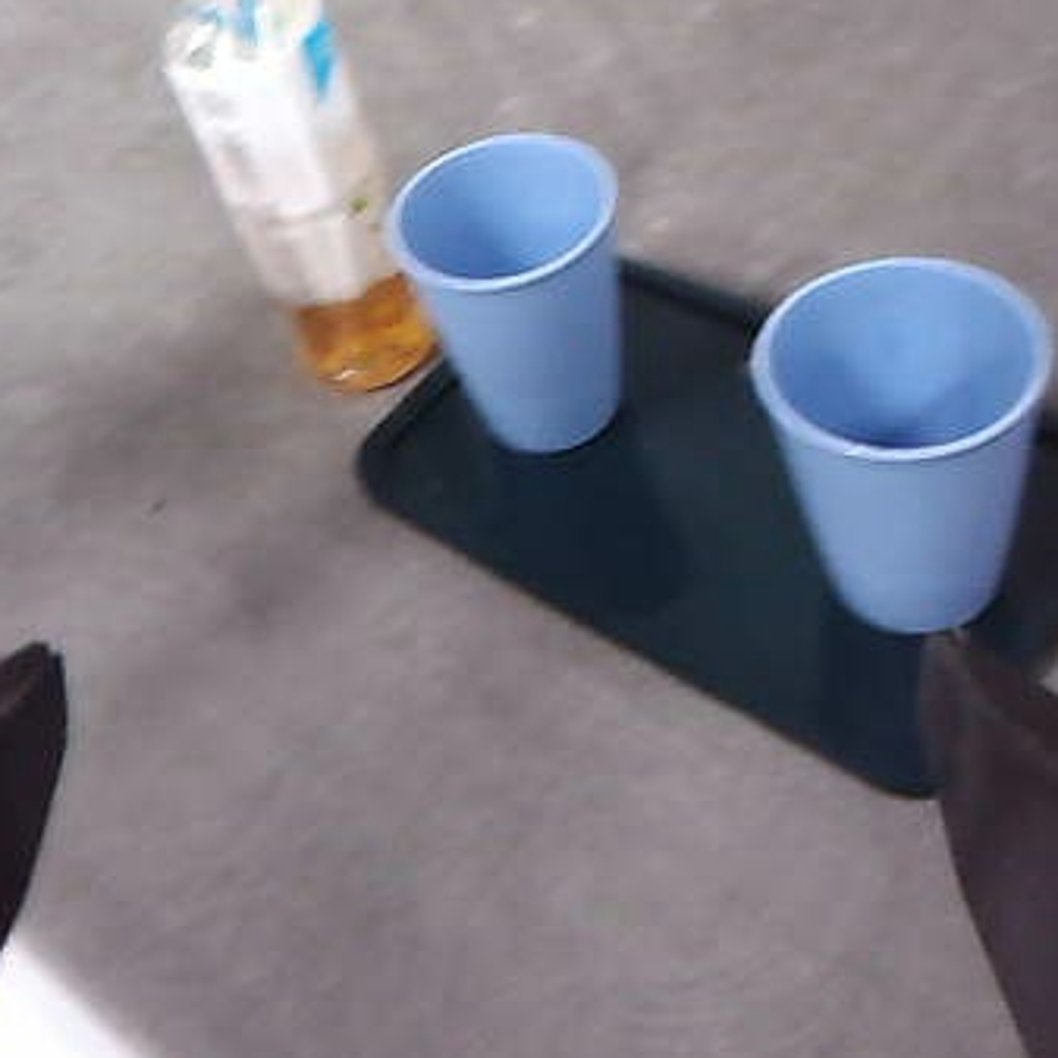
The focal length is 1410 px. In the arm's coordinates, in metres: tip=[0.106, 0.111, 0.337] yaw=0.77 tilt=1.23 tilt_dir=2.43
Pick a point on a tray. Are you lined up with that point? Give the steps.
Tray: at (720, 572)
Spot straight below the gripper: below the picture
Gap right in the picture ≈ 0.007 m
Gap up in the picture ≈ 0.251 m
Picture right, in the arm's axes = (cos(yaw), sin(yaw)) = (cos(0.77), sin(0.77)) = (0.718, 0.696)
Picture up, in the arm's axes = (-sin(yaw), cos(yaw)) = (-0.696, 0.718)
Move = gap right * picture right + gap up * picture up = 0.007 * (0.718, 0.696) + 0.251 * (-0.696, 0.718) = (-0.170, 0.185) m
New position = tip + move = (0.106, 0.111) + (-0.170, 0.185) = (-0.064, 0.296) m
Length of the move = sqrt((-0.170)^2 + 0.185^2) = 0.251 m
Lined up (within 0.02 m)? 0.251 >= 0.02, so no
